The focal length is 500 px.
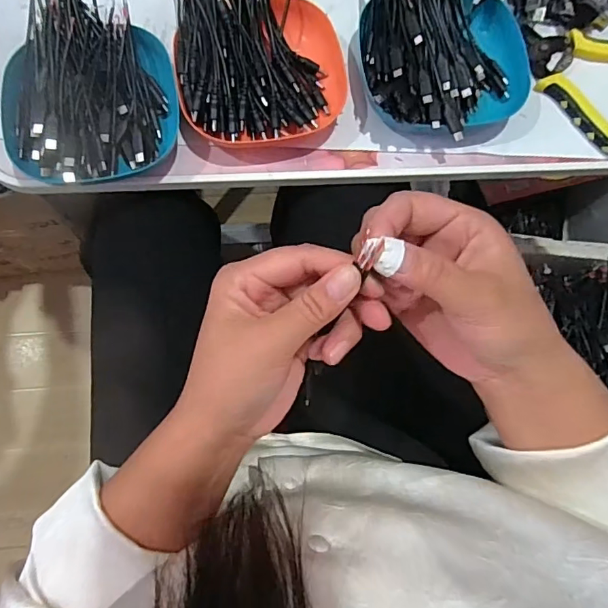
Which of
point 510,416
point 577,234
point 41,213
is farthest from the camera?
point 577,234

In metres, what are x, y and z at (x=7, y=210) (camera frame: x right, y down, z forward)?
(-0.419, -0.132, 0.651)

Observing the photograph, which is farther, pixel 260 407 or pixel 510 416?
pixel 510 416

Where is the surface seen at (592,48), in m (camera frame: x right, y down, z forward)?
(0.254, -0.229, 0.454)

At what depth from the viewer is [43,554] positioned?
0.29 metres

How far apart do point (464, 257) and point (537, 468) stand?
0.15 m

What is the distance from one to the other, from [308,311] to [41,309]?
788 millimetres

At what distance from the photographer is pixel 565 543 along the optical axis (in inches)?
10.47

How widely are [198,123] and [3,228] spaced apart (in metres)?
0.46

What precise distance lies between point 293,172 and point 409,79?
0.377ft

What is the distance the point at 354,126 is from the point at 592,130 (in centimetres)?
20.2

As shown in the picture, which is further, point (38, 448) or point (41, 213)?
point (38, 448)

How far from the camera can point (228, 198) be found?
3.076ft

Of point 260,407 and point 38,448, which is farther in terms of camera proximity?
point 38,448

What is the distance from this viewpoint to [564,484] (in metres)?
0.32

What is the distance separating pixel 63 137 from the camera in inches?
14.33

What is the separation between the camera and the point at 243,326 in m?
0.25

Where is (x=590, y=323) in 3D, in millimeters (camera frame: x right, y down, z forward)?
(338, 19, 634)

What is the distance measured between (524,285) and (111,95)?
33.1 centimetres

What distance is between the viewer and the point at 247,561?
0.851ft

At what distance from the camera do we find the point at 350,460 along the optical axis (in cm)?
34.5

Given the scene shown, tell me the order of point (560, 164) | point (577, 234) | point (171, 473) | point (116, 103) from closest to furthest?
point (171, 473)
point (116, 103)
point (560, 164)
point (577, 234)

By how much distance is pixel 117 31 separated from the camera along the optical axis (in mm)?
381
